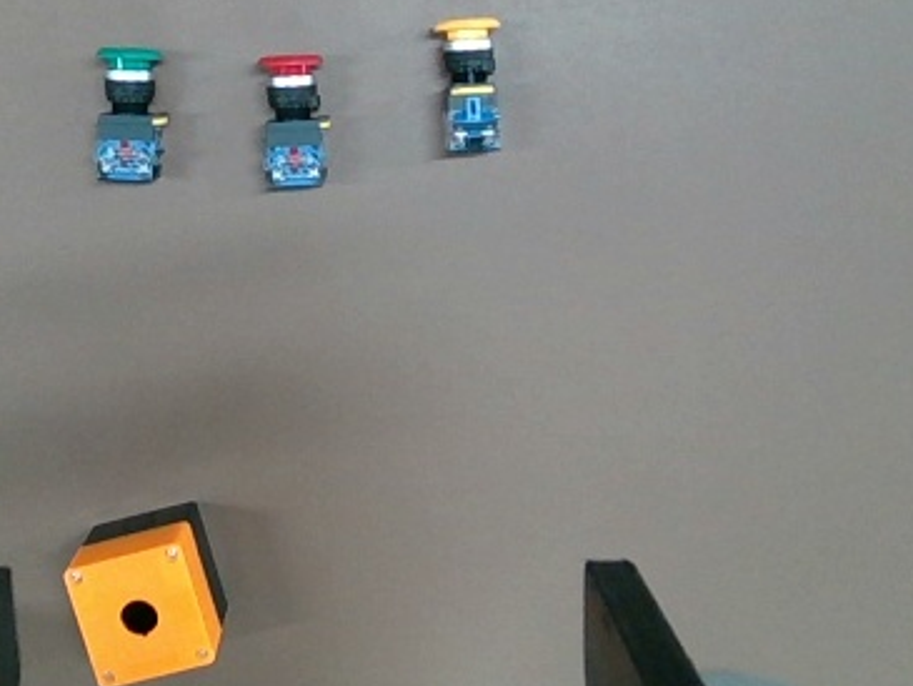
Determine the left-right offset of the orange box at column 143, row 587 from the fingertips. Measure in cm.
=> Left 11.3 cm
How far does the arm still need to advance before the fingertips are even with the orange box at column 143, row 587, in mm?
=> About 378 mm
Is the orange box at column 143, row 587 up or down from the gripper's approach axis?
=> Down
